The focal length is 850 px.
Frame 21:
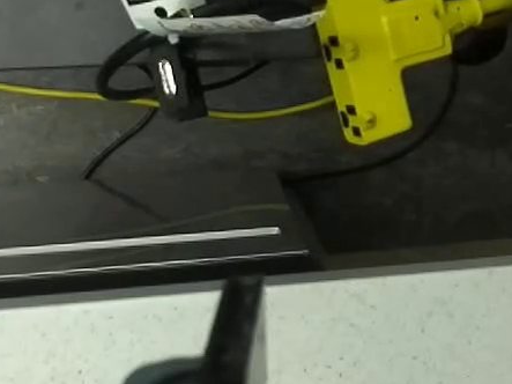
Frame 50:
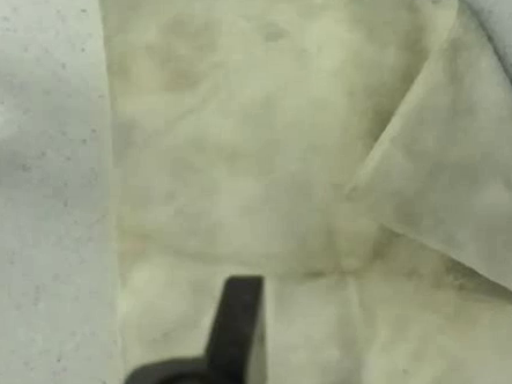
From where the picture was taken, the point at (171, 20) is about 40.5 cm away.
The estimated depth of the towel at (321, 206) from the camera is 43.3 cm.
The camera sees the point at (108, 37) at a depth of 41.4 cm.
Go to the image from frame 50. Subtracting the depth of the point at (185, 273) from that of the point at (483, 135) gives -6.8 cm.
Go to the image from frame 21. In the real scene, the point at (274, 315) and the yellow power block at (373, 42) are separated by 16.4 cm, point to point.
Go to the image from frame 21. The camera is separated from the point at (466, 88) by 133.4 cm.
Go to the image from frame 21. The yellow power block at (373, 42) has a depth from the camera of 47.9 cm.
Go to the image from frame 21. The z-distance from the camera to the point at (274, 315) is 47.0 cm.
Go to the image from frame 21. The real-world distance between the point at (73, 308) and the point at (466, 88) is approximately 99.3 cm.
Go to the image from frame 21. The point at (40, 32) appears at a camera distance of 55.5 cm.
